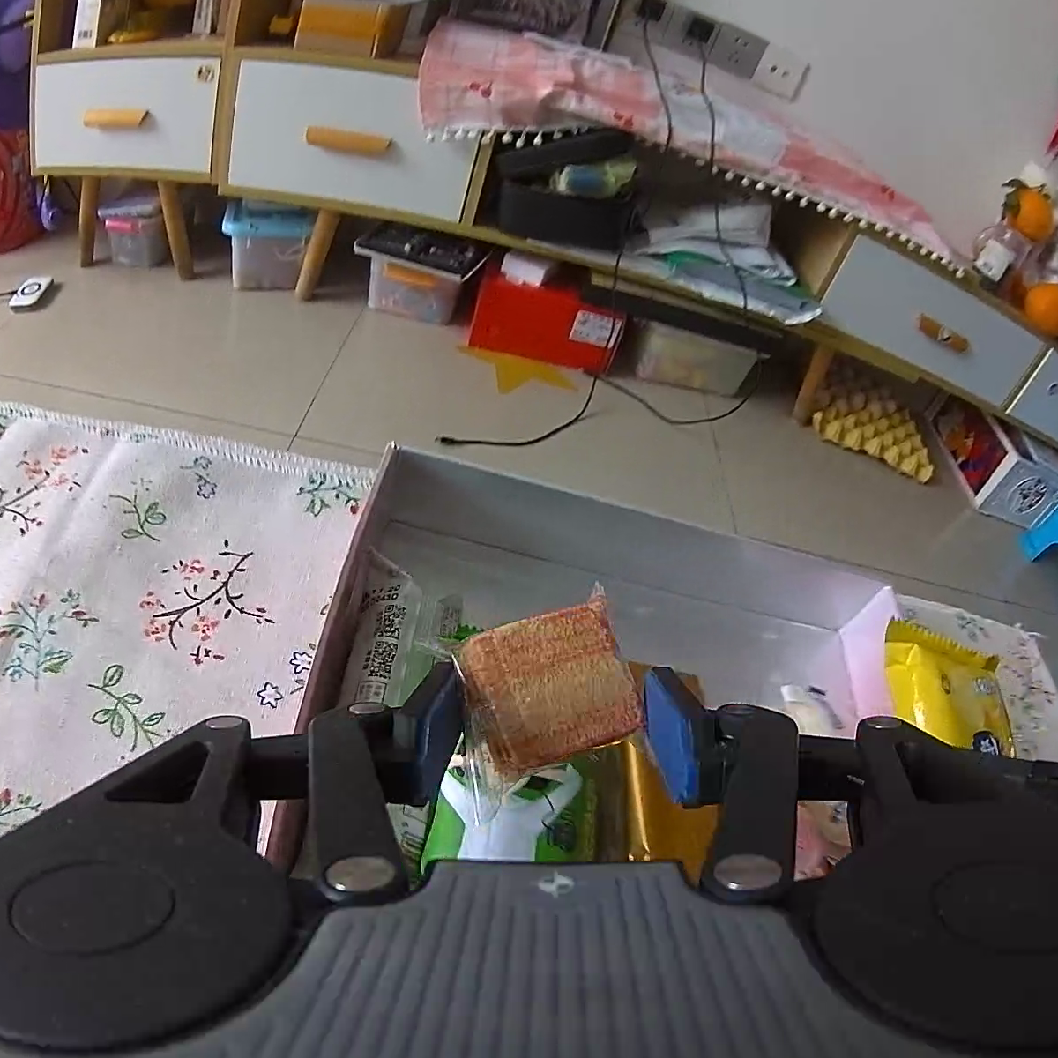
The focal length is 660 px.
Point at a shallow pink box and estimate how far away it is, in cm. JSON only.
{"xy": [720, 577], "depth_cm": 30.2}
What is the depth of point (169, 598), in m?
0.227
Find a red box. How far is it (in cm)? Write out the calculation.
Location: (546, 323)
Endpoints: (474, 307), (618, 341)
Size in the image = sqrt((618 - 474)^2 + (341 - 307)^2) = 148 px
True size ≈ 22.4 cm
Depth = focal length * true size / size in the image = 660 * 22.4 / 148 = 99.9 cm
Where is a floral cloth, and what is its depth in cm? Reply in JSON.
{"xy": [30, 600], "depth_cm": 20.0}
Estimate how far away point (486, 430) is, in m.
0.866
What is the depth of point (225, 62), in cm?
63.7
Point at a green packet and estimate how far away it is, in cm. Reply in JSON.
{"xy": [510, 821], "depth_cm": 16.8}
